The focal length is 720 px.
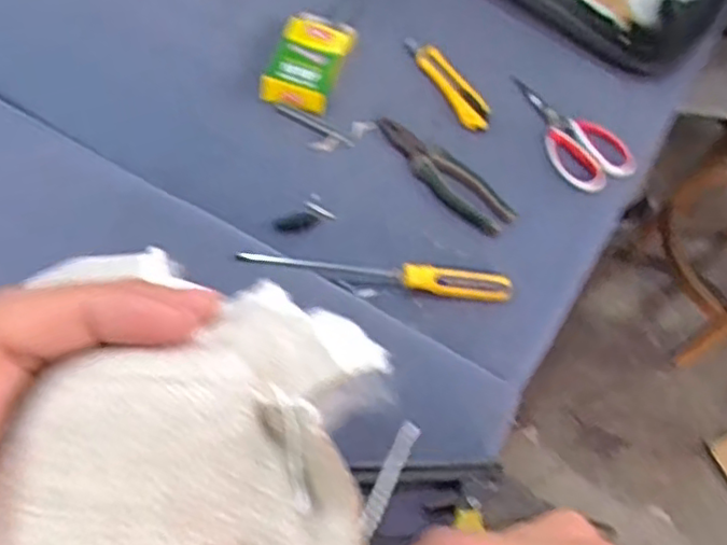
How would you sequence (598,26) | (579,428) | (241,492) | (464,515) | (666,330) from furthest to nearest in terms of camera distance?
(666,330) > (579,428) > (598,26) > (464,515) > (241,492)

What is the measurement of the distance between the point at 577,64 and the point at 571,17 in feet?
0.259

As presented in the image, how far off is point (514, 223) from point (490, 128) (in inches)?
5.82

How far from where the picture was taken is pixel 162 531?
0.496 ft

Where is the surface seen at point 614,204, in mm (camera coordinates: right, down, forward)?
(310, -85, 888)

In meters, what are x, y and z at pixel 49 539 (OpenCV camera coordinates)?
(-0.063, 0.054, 0.144)

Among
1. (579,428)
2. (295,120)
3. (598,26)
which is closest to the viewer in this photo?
(295,120)

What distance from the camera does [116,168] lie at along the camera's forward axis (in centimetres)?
78.4

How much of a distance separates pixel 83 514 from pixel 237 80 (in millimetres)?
814

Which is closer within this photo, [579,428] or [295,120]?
[295,120]

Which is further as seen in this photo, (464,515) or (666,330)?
(666,330)

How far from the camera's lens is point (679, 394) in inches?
62.95

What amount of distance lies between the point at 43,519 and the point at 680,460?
1591 millimetres

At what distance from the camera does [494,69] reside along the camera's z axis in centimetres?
100.1

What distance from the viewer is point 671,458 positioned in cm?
151.2

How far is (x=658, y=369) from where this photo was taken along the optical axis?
1641mm

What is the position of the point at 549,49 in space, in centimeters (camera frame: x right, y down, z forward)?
(26.8, -32.1, 103.3)

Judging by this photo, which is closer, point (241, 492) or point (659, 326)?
point (241, 492)

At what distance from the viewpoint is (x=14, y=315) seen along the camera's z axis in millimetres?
151

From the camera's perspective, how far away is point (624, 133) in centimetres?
104.8

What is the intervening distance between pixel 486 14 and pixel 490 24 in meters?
0.019

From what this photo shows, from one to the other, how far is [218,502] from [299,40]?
822 mm

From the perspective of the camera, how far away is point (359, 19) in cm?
101.3
